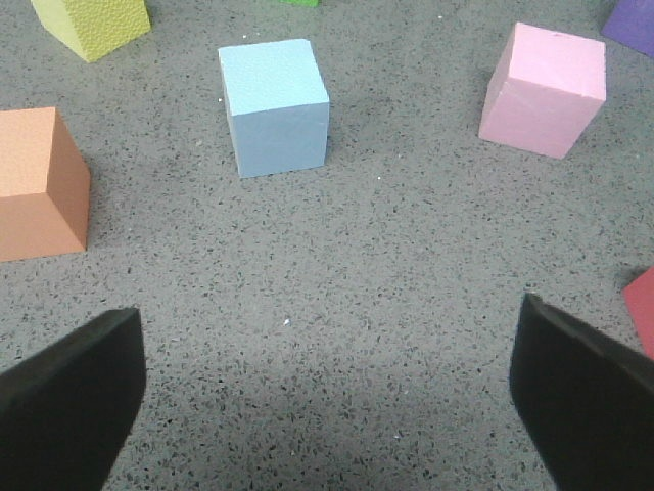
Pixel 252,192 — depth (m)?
0.335 m.

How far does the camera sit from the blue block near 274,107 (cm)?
29.5 cm.

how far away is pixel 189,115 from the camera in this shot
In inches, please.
14.5 in.

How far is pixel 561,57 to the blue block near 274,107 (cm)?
19.6 cm.

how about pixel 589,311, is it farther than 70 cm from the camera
No.

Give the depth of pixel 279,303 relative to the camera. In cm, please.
29.4 cm.

